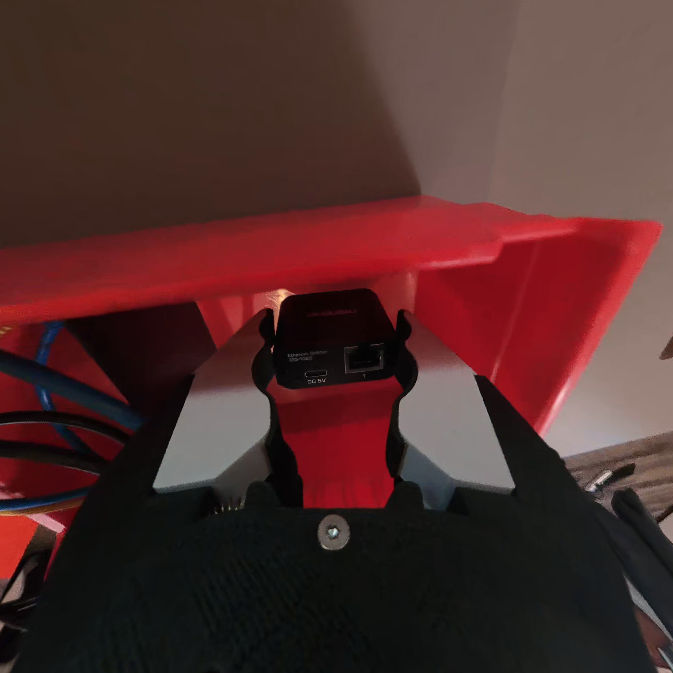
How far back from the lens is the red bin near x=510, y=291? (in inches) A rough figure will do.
4 in.
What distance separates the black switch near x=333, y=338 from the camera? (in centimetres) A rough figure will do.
11 cm.
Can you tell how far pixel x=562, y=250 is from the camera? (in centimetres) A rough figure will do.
8 cm.
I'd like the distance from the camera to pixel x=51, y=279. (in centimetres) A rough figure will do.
7 cm.
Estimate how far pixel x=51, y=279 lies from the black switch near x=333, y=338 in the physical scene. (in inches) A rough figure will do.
3 in.
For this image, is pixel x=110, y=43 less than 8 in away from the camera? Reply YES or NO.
YES.
